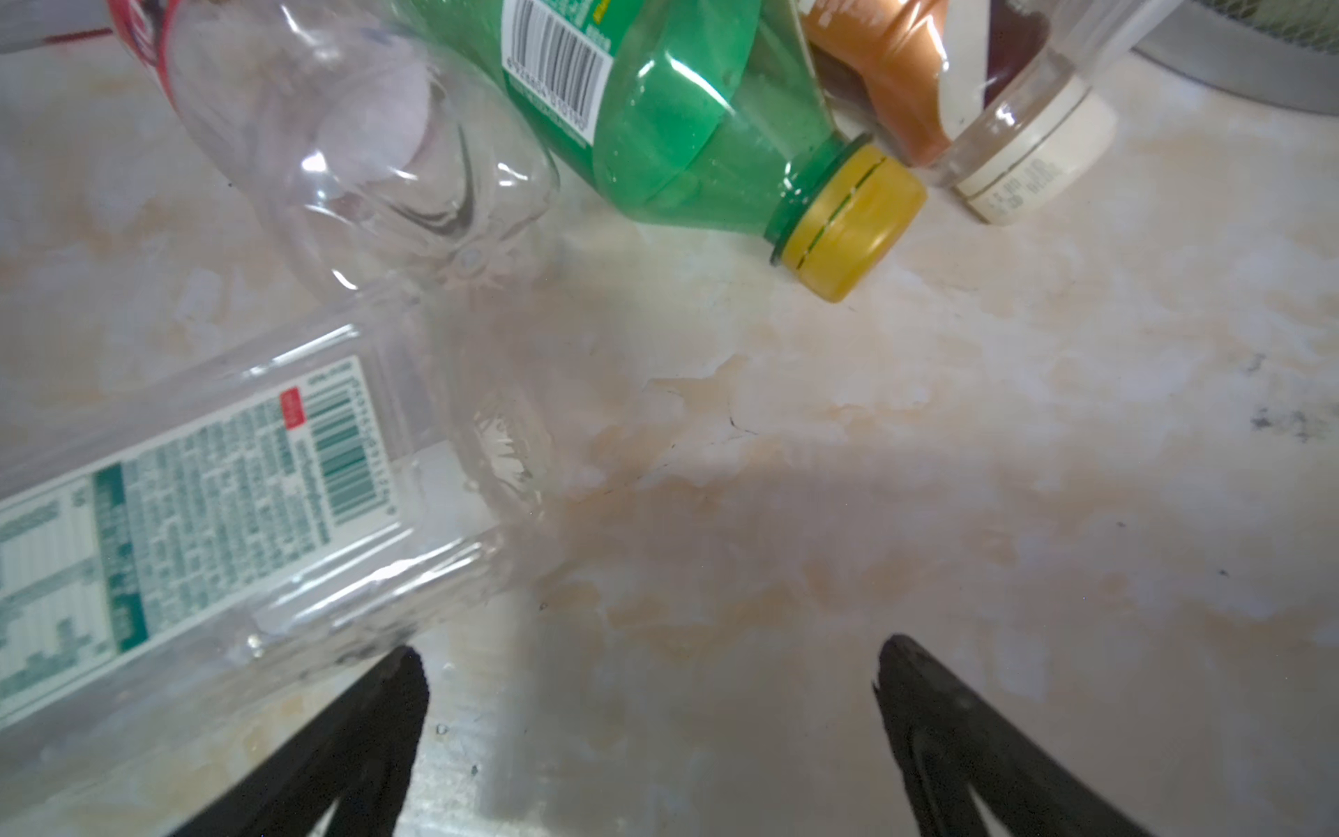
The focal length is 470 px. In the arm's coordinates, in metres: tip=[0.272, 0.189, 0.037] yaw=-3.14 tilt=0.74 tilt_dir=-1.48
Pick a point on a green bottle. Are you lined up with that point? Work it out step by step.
Green bottle: at (652, 109)
Going straight down, the gripper lands at: (653, 637)
Offset right in the image ≈ 0.004 m
Offset up in the image ≈ 0.099 m
Image right, in the arm's axes = (cos(yaw), sin(yaw)) = (cos(-3.14), sin(-3.14)) = (-1.000, -0.002)
Image up, in the arm's axes = (-sin(yaw), cos(yaw)) = (0.002, -1.000)
Move = offset right · image right + offset up · image up = 0.004 · (-1.000, -0.002) + 0.099 · (0.002, -1.000) = (-0.004, -0.099) m
Target = tip + move = (0.272, 0.189) + (-0.004, -0.099) = (0.268, 0.090) m
Distance to move = √((-0.004)² + (-0.099)²) = 0.099 m
Lined up (within 0.02 m)? 0.099 ≥ 0.02, so no
